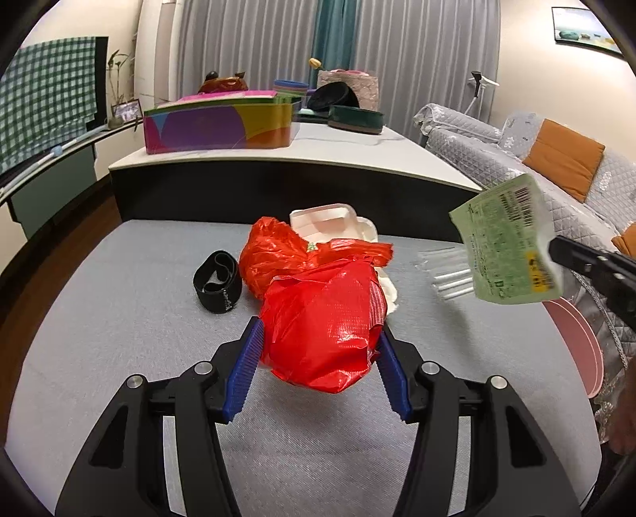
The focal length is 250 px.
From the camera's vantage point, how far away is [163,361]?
0.164 meters

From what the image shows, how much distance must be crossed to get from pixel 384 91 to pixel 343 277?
2181mm

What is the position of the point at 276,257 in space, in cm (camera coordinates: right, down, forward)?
(-3.5, -0.1, 19.9)

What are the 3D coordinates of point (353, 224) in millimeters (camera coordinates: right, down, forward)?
(39, -39, 266)

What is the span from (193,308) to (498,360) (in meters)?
0.317

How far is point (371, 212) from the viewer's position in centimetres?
32.4

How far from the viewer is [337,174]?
0.959 feet

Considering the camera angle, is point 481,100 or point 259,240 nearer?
point 259,240

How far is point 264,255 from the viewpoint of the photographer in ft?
0.654

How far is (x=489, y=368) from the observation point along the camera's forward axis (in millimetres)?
182

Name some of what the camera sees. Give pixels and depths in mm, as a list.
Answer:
- red plastic bag [322, 318]: 103 mm
- grey table [119, 318]: 184 mm
- green wrapper [505, 247]: 158 mm

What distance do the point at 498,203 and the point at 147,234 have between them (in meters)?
0.419

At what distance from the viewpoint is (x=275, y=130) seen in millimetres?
295

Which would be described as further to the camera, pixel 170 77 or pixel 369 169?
pixel 170 77

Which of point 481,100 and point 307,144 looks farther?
point 481,100

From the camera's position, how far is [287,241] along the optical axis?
0.705 feet

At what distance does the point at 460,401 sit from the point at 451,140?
1483 millimetres

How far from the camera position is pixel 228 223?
1.089 feet
